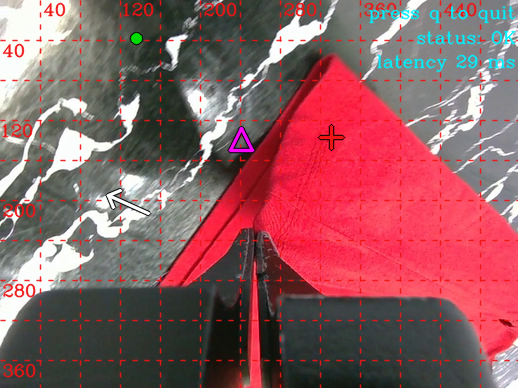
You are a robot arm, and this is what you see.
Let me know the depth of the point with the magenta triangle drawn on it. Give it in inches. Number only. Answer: 6.3
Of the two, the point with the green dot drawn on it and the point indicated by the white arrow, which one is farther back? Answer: point indicated by the white arrow
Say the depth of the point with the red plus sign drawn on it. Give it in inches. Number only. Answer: 7.0
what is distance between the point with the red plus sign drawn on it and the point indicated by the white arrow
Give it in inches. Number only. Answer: 4.8
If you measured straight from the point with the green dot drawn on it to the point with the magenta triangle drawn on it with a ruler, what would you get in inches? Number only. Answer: 2.5
